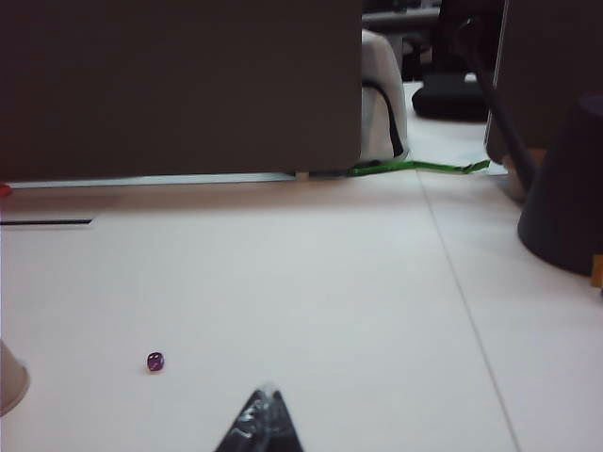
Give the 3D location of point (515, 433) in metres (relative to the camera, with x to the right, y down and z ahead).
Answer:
(0.158, 0.158, 0.326)

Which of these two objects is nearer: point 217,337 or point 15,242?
point 217,337

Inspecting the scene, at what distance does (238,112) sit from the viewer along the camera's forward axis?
2.222 feet

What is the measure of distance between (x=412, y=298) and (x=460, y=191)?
281 mm

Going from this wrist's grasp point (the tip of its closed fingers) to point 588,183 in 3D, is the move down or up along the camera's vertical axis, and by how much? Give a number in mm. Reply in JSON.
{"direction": "up", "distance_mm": 81}

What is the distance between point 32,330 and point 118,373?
0.132 metres

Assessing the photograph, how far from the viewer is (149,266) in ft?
1.810

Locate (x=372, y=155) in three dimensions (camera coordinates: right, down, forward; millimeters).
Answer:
(116, -122, 758)

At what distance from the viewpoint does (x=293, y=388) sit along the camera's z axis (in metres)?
0.374

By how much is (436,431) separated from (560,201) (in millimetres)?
301

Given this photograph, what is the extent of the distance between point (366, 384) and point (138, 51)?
564 millimetres

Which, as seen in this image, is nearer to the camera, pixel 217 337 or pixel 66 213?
pixel 217 337

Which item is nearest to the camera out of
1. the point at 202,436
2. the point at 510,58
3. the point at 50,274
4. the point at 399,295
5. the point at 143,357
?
the point at 202,436

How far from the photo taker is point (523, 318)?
0.431 metres

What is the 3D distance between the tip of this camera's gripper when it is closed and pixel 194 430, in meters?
0.291

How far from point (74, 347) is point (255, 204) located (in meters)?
0.331

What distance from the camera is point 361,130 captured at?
27.05 inches

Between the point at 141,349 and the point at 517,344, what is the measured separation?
0.361 m

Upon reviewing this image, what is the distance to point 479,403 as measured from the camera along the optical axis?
0.350 m

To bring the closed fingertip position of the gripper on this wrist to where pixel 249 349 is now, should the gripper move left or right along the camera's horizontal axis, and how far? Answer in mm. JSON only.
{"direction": "left", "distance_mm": 47}

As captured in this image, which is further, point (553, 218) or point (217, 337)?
point (553, 218)

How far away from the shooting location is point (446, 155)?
80.6 centimetres

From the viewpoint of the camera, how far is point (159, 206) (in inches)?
27.42

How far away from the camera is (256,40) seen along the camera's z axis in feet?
2.034

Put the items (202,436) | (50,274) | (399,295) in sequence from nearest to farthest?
(202,436) → (399,295) → (50,274)

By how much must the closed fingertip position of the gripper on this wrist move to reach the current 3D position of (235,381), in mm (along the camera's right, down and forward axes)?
(-55, 103, 288)

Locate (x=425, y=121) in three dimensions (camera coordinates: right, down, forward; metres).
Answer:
(0.273, -0.237, 0.988)
